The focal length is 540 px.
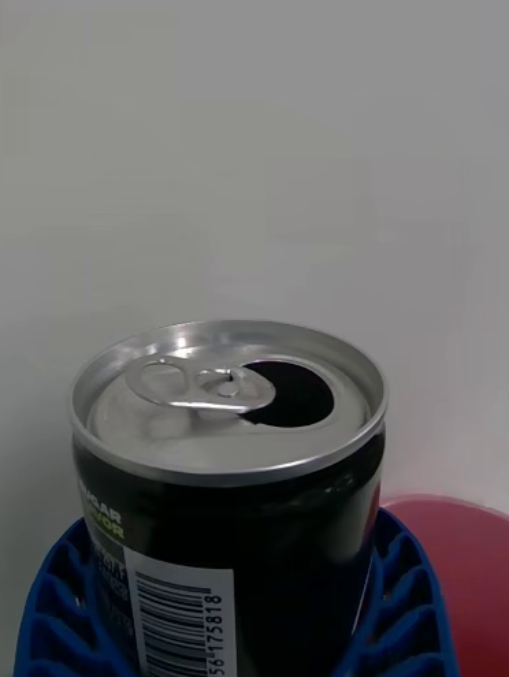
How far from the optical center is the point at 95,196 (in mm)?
131

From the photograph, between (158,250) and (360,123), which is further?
(360,123)

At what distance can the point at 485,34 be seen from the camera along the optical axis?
193 mm

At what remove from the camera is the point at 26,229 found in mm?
124

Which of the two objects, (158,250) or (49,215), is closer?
(49,215)

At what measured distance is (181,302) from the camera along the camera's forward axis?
0.528ft

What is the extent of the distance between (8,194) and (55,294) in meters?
0.027

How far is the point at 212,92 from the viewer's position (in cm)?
13.8

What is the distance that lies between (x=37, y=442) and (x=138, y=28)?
0.364 ft

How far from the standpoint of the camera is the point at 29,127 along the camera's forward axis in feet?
0.379

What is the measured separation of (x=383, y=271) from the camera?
0.708 feet

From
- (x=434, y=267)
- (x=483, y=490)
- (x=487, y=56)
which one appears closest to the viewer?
(x=487, y=56)

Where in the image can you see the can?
(229, 510)

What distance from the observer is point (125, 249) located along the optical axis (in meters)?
0.142

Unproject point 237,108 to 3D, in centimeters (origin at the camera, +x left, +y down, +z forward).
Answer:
(0.5, -6.2, 14.5)

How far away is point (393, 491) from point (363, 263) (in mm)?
170

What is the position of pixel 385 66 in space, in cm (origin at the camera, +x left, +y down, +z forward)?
(-4.2, -8.7, 17.0)

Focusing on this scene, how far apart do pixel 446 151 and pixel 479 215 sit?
47 millimetres
